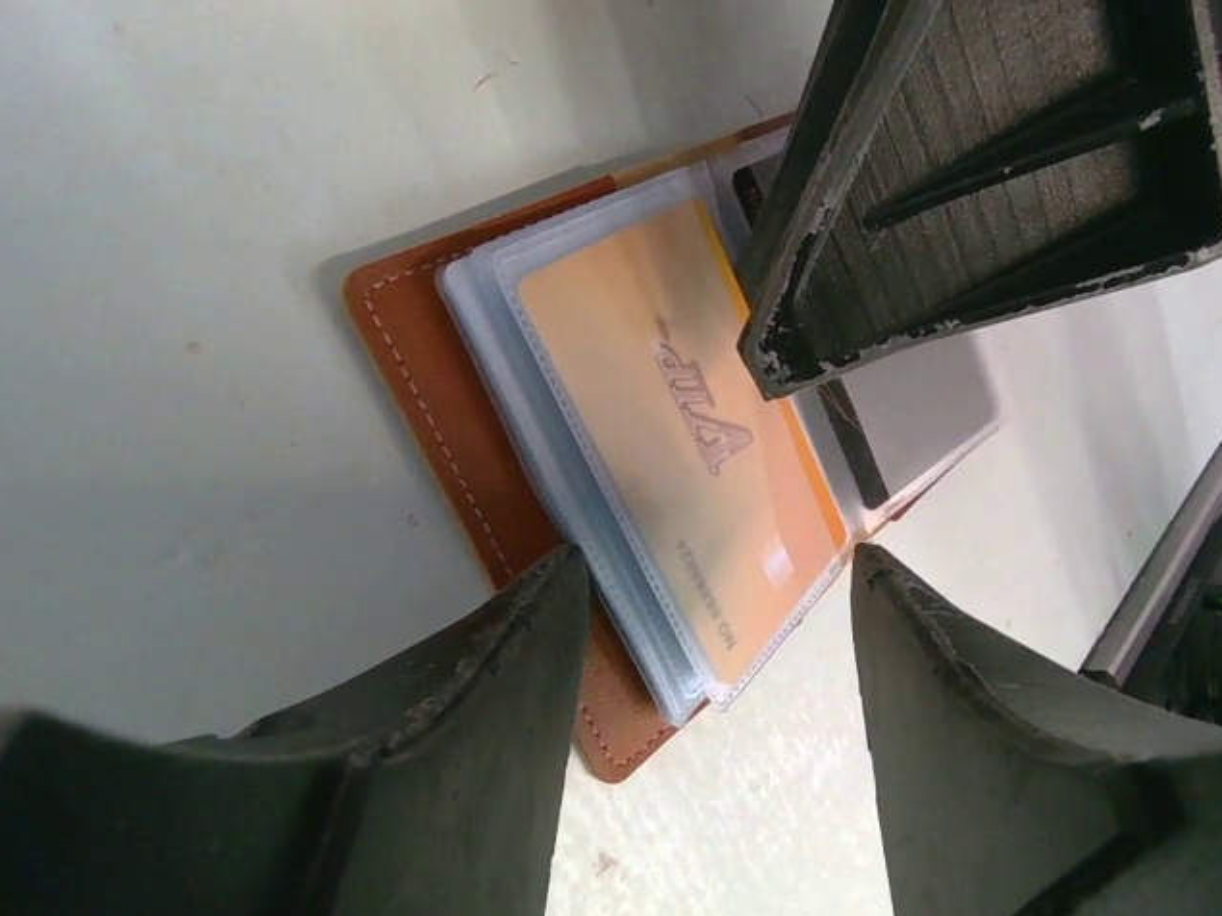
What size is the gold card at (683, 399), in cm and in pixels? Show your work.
True span: about 8.6 cm
Opposite edges: (603, 239), (790, 613)
Span in pixels = sqrt((790 - 603)^2 + (613 - 239)^2) = 418 px
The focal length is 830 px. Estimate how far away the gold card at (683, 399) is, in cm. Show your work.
Distance = focal length * true span / span in pixels = 830 * 8.6 / 418 = 17.1 cm
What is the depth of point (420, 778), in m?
0.067
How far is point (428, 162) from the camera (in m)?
0.143
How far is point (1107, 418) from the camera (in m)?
0.315
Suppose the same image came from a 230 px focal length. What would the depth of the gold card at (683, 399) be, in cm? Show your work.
Distance = focal length * true span / span in pixels = 230 * 8.6 / 418 = 4.7 cm
